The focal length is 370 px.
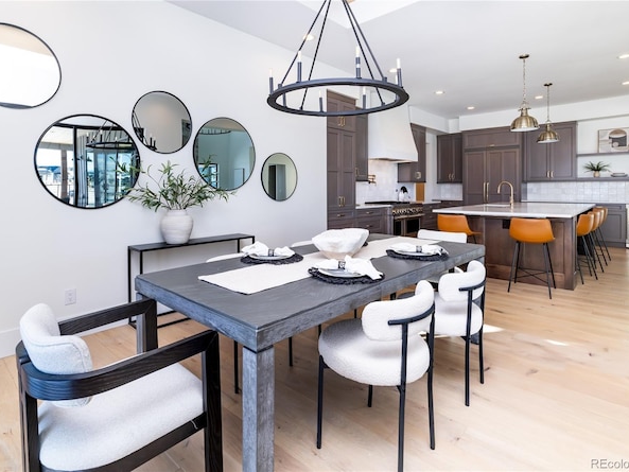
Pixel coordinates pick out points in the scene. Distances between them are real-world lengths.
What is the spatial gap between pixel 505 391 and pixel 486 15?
3321mm

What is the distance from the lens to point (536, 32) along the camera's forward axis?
12.6 feet

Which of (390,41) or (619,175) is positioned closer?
(390,41)

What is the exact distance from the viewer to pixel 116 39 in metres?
2.98

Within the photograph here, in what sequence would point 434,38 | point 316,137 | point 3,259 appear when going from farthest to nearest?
point 316,137
point 434,38
point 3,259

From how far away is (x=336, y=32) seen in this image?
152 inches

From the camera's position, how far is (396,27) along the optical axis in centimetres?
372

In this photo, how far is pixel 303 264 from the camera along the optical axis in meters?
2.00

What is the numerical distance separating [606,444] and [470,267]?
943 millimetres

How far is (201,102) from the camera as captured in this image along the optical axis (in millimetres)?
3549

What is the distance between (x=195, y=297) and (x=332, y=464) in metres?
0.89

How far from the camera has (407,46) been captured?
419cm

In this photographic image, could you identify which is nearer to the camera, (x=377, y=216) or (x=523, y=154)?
(x=377, y=216)

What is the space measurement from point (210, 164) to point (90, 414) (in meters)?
2.83

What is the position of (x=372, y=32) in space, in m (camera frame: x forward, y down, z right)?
(3.84, -2.11, 0.61)

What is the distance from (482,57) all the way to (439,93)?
5.55 feet

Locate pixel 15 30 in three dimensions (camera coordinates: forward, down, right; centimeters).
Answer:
(252, -138, -201)

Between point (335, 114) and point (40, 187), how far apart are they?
2165 mm

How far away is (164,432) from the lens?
3.76ft

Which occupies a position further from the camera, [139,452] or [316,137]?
[316,137]

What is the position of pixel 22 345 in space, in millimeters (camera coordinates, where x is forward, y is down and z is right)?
(1112, 324, -864)

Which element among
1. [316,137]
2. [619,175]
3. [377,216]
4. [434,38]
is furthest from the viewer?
[619,175]

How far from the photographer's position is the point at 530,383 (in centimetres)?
214
